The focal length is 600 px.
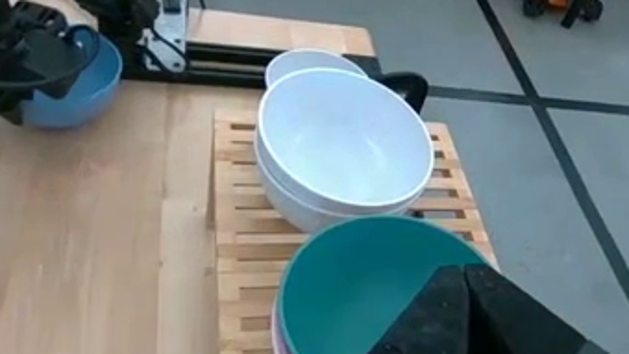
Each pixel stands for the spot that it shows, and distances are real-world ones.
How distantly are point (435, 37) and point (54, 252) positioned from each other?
2.30 meters

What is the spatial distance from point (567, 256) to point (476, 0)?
1.58 metres

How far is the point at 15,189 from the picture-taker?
718 mm

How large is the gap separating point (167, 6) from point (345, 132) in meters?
0.52

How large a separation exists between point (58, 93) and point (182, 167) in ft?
0.59

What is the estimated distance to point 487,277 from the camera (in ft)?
0.32

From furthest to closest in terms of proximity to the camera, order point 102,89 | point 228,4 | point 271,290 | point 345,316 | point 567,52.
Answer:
point 567,52, point 228,4, point 102,89, point 271,290, point 345,316

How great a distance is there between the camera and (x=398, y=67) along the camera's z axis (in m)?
2.49

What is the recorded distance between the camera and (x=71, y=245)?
26.80 inches

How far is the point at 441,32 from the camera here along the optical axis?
273.1cm

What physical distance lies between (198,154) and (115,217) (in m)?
0.14

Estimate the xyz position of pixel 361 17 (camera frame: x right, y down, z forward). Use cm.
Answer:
(21.7, -70.7, 269.0)

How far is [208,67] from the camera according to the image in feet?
2.95

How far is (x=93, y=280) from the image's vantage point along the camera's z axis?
65.5cm

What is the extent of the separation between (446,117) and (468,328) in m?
2.30

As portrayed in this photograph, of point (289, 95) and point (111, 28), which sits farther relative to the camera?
point (111, 28)

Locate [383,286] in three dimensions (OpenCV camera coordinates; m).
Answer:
(0.050, 0.078, 0.427)

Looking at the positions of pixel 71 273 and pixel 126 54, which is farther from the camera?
pixel 126 54

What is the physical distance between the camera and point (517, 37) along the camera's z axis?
283.7cm

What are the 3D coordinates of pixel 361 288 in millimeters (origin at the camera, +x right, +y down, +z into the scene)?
(34, 77, 419)

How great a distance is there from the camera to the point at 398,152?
52.8cm

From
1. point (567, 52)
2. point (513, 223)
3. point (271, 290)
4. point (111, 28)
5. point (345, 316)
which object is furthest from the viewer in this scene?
point (567, 52)

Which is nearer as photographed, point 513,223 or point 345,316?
point 345,316
